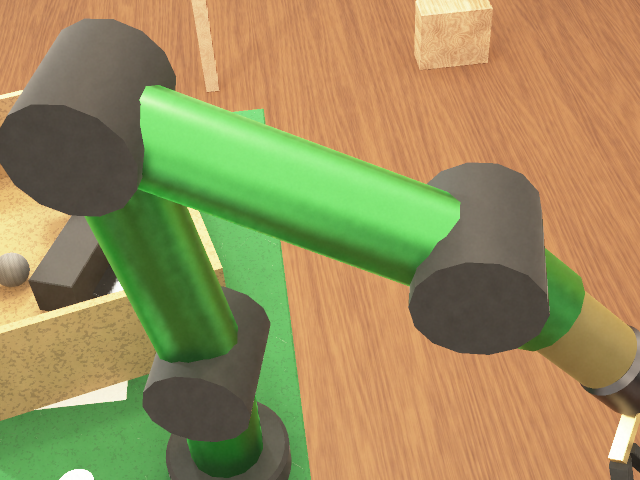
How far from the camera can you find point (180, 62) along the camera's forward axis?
3.033 meters

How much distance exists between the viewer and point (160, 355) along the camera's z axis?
2.263 feet

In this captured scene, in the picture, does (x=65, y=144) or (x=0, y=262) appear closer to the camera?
(x=65, y=144)

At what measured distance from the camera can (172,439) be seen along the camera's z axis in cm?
82.6

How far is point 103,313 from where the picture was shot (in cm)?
84.8

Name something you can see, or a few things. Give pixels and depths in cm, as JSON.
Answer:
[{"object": "block", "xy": [69, 267], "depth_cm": 97.1}]

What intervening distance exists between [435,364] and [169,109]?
1.592m

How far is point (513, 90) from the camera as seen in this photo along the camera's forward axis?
2.818m

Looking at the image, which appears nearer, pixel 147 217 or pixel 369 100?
pixel 147 217

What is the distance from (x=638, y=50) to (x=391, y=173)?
2.646 metres

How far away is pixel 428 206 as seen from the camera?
558 mm

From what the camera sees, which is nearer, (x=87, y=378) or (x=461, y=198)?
(x=461, y=198)

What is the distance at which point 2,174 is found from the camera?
1164 mm

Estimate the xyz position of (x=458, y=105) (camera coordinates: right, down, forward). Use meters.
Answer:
(0.434, -0.421, 2.775)

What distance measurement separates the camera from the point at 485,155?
259.0cm

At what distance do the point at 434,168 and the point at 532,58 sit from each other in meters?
0.668

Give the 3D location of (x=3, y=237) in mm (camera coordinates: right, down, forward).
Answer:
(-388, -3, 1086)

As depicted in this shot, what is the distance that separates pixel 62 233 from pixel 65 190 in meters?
0.483
